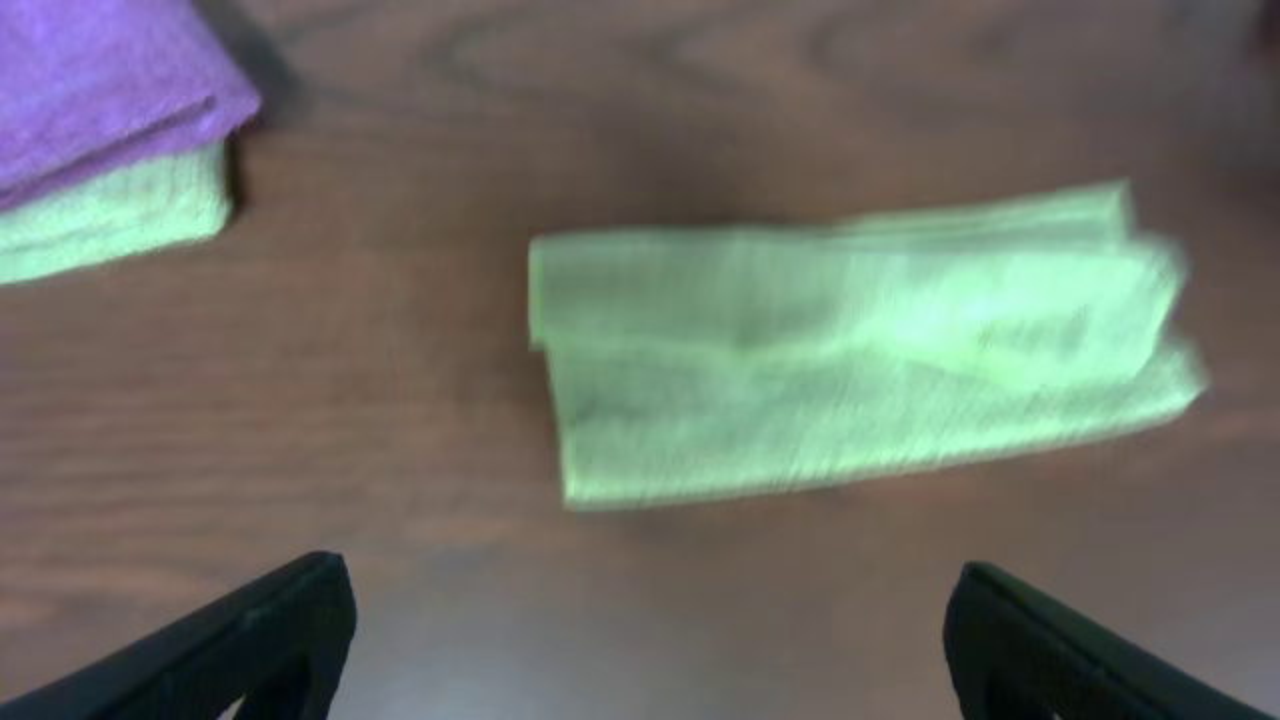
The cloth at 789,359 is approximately 0.13m in width.
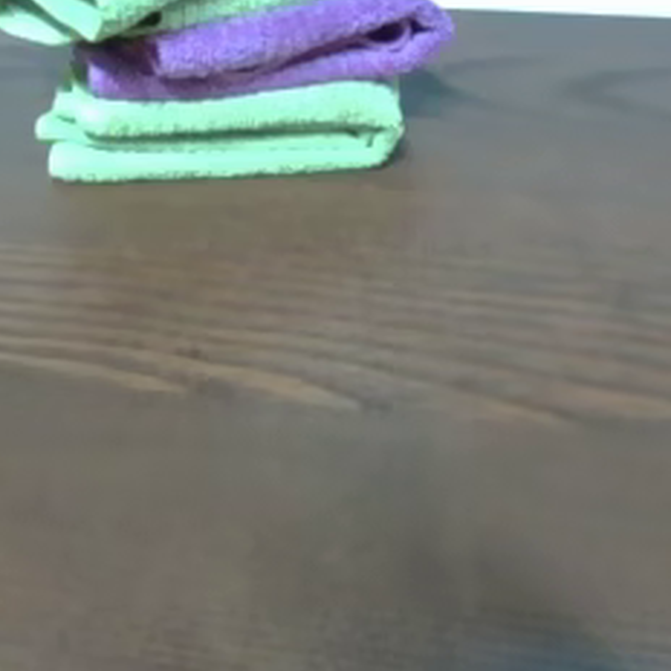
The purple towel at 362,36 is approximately 0.03m in width.
